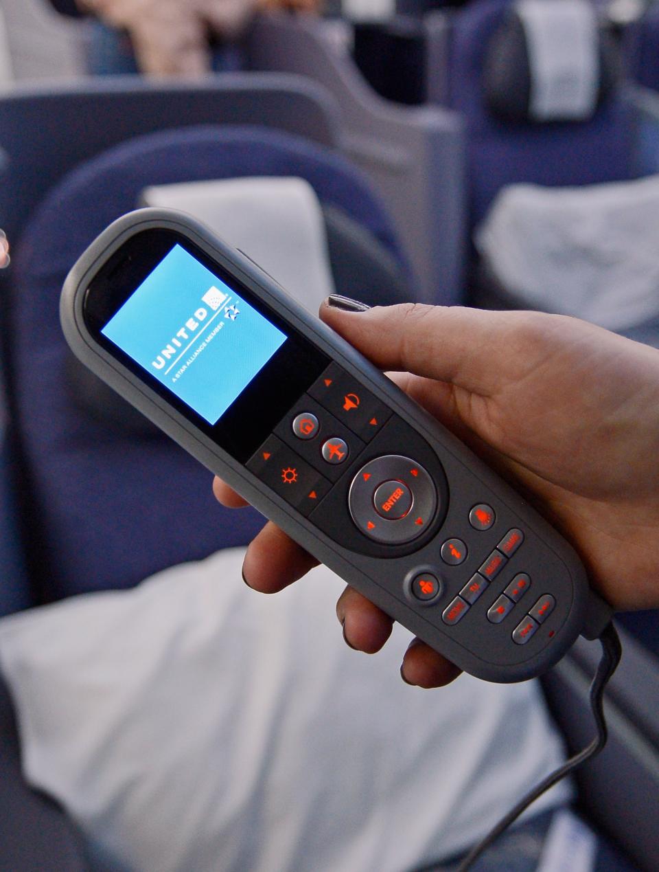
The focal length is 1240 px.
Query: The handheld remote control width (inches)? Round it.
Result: 2
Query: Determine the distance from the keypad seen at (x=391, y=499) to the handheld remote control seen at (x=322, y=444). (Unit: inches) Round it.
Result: 1
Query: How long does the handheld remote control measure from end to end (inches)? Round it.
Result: 7
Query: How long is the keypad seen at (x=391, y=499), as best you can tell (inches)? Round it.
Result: 4
